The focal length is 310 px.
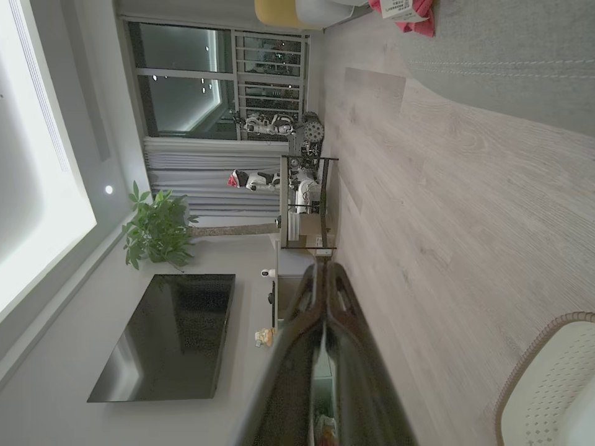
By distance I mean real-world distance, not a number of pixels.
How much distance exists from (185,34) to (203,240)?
2.307 meters

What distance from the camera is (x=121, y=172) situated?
403.8 cm

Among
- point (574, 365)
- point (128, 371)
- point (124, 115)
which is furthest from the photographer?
point (124, 115)

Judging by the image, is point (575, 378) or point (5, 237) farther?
point (5, 237)

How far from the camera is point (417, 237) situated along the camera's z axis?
3.581 feet

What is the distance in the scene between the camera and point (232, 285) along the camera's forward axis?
284.1 centimetres

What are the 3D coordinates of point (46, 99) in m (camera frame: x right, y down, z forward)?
(-2.223, -1.101, 2.893)

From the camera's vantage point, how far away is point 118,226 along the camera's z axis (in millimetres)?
3974

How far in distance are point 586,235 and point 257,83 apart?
3873 millimetres

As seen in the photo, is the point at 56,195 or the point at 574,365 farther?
the point at 56,195

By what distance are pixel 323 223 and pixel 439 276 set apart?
1.702 m

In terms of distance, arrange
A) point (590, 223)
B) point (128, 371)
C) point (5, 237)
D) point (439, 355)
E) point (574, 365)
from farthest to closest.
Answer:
point (5, 237) > point (128, 371) > point (439, 355) > point (590, 223) > point (574, 365)

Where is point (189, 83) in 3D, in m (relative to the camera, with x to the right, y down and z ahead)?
(-1.285, -1.663, 3.831)

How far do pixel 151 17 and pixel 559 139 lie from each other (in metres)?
3.888

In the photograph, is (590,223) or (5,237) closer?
(590,223)

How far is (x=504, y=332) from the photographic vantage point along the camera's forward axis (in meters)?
0.649

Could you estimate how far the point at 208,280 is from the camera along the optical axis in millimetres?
2934

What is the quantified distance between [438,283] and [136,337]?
2306 millimetres

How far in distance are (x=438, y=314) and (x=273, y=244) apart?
8.533 feet

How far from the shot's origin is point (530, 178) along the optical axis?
575 mm

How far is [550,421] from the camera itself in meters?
0.433

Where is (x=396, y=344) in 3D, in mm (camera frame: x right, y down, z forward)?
(425, 521, 1295)

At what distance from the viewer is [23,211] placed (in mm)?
2797
